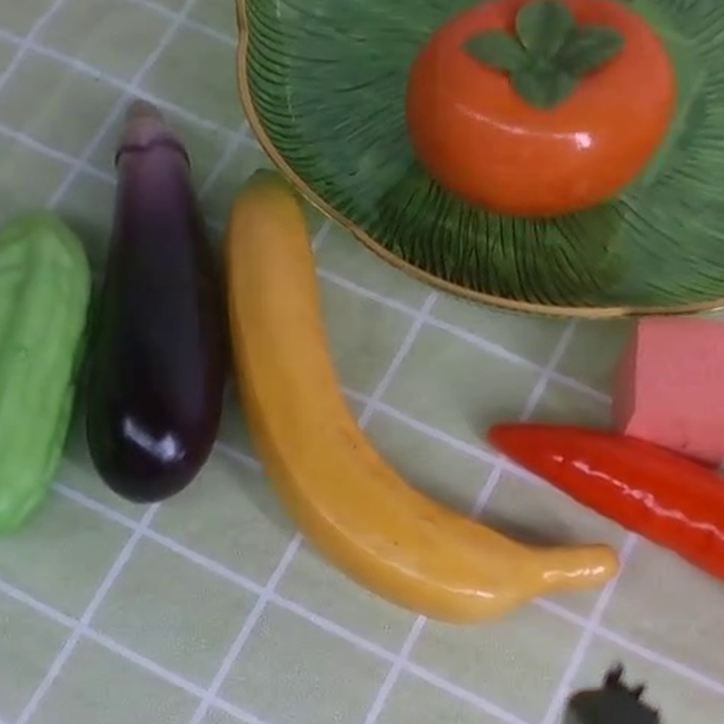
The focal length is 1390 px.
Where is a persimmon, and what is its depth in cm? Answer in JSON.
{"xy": [546, 87], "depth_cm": 45.7}
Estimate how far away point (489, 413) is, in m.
0.479
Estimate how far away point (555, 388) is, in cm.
48.2
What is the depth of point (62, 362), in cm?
45.6
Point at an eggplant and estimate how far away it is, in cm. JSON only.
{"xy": [154, 368], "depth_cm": 45.2}
